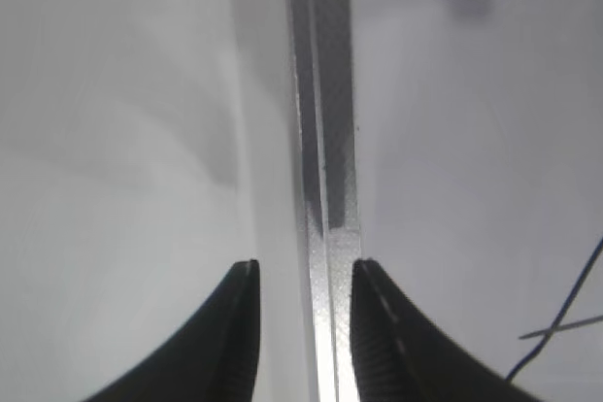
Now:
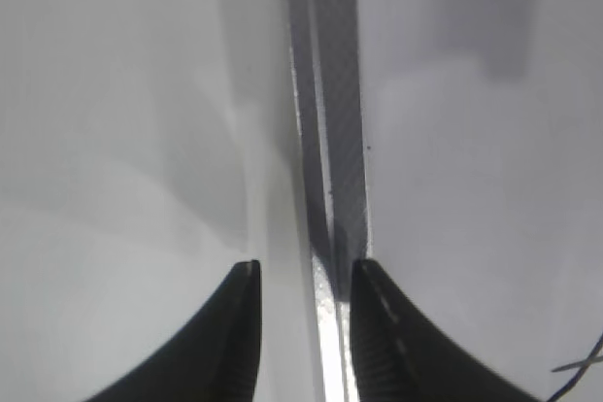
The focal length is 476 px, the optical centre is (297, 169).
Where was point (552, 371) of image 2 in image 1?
[519, 338]
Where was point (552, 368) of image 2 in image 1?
[520, 335]
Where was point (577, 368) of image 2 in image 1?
[541, 336]
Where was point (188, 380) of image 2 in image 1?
on the gripper
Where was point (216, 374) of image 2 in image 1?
on the gripper
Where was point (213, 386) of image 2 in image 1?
on the gripper
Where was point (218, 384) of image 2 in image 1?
on the gripper
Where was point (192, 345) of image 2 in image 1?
on the gripper
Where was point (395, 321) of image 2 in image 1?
on the gripper
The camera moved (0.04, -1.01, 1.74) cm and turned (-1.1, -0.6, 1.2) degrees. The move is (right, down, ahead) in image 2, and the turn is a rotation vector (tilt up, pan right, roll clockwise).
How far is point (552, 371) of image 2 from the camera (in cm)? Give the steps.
Same point in image 1: (519, 338)
Lens distortion: small
Corrected for the turn = (519, 338) rotated by (1.1, 0.6, -1.2) degrees = (527, 324)
Shift in y = 324 - 371 = -47 px
Pixels from centre = 324 - 169 = 155 px
Depth = (focal length · move down - pixels from centre · move ahead) / shift = (476 · (-1.01) - 155 · 1.74) / (-47) = (-480.76 - 269.7) / (-47) = -750.46 / (-47) = 16.0 cm
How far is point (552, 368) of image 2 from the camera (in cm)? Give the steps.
Same point in image 1: (520, 335)
Lens distortion: small
Corrected for the turn = (520, 335) rotated by (1.1, 0.6, -1.2) degrees = (528, 321)
Shift in y = 321 - 368 = -47 px
Pixels from centre = 321 - 169 = 152 px
Depth = (focal length · move down - pixels from centre · move ahead) / shift = (476 · (-1.01) - 152 · 1.74) / (-47) = (-480.76 - 264.48) / (-47) = -745.24 / (-47) = 15.9 cm
